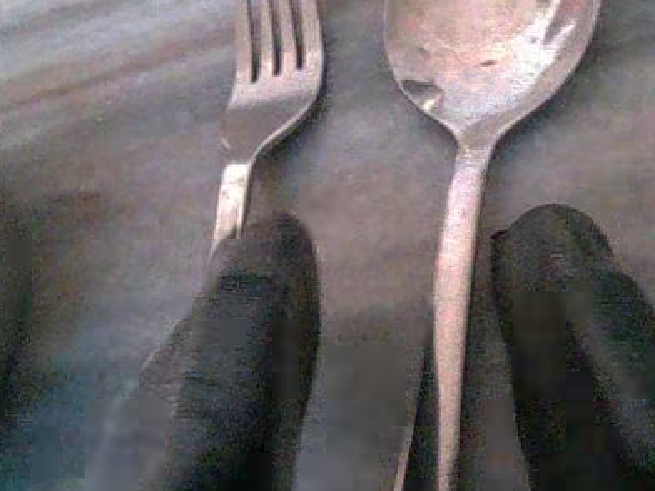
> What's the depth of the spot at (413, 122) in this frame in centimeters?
11.8cm
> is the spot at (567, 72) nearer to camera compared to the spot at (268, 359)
no
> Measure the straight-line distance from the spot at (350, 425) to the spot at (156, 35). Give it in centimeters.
11.4cm
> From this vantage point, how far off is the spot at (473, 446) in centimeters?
8.9cm
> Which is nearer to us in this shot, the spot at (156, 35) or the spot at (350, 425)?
the spot at (350, 425)
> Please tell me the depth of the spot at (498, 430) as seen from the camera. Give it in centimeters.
8.8cm
